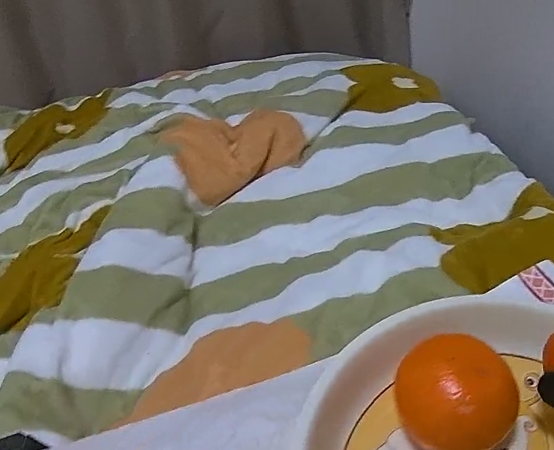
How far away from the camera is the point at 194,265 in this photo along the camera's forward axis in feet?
2.143

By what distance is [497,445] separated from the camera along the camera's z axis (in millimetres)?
224

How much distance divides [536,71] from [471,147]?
24.9 centimetres

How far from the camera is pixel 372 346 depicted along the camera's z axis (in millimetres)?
247

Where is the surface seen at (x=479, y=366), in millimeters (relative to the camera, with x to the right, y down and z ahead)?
(88, 59, 213)

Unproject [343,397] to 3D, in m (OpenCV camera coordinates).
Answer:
(0.031, 0.079, 0.234)

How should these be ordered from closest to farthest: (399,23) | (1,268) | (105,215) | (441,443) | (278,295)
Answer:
1. (441,443)
2. (278,295)
3. (1,268)
4. (105,215)
5. (399,23)

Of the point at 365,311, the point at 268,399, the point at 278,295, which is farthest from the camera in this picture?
the point at 278,295

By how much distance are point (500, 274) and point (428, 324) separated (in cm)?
25.1

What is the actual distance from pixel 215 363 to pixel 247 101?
24.48 inches

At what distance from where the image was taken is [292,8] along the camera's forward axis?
4.252 ft

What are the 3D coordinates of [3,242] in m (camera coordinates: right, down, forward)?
(-0.407, 0.007, 0.718)

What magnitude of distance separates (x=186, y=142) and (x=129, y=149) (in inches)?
5.19

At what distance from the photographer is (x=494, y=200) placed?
2.173 ft

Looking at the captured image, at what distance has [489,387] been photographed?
0.678ft

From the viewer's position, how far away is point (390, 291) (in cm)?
50.0

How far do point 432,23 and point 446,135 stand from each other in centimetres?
46.8

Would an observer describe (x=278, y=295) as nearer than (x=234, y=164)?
Yes

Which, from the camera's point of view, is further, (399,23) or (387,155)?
(399,23)

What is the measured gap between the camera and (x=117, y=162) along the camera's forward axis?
0.833 meters

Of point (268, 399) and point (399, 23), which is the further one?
point (399, 23)

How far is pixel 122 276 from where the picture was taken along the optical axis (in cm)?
56.6

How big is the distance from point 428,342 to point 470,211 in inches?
18.85
